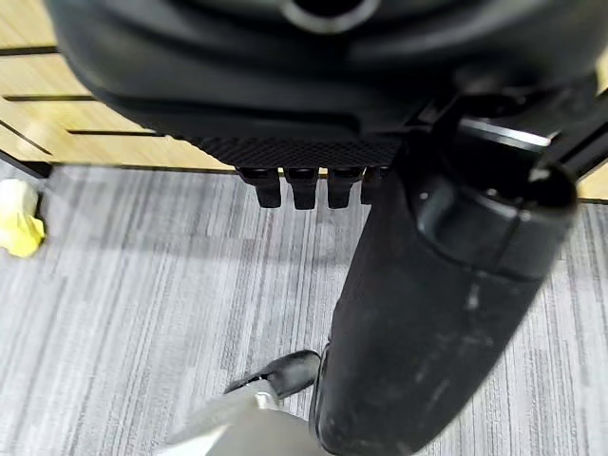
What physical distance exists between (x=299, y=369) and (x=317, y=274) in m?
0.197

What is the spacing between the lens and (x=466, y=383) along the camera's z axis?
0.213ft

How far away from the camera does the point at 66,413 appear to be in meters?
0.597

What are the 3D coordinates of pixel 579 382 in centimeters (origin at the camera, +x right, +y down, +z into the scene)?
(50.3, 27.5, 55.7)

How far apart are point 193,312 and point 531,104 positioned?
69.1cm

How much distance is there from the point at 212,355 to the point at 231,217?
0.311 meters

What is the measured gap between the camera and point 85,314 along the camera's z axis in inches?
25.78

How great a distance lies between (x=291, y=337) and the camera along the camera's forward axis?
61.0 cm

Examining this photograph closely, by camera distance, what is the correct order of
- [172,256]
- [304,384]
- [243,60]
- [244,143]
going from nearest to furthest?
[243,60] → [244,143] → [304,384] → [172,256]

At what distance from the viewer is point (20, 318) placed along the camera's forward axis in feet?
2.175

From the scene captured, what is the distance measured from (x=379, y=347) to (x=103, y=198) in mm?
886

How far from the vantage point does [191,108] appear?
0.180 feet

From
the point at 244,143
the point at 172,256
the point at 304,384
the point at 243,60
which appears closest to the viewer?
the point at 243,60

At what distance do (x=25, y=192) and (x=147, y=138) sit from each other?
0.404 m

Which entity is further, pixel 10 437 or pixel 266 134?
pixel 10 437

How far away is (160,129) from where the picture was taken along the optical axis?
0.063 m

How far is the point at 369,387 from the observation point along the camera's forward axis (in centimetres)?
7.2

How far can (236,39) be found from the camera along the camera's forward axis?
4.3 centimetres

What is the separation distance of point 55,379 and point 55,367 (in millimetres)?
26

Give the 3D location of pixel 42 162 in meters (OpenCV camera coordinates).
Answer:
(-0.716, -0.200, 0.746)

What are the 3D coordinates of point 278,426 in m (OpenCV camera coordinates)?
(-0.031, 0.146, 0.228)

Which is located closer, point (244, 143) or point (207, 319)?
point (244, 143)

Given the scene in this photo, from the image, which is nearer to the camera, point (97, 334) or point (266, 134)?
point (266, 134)
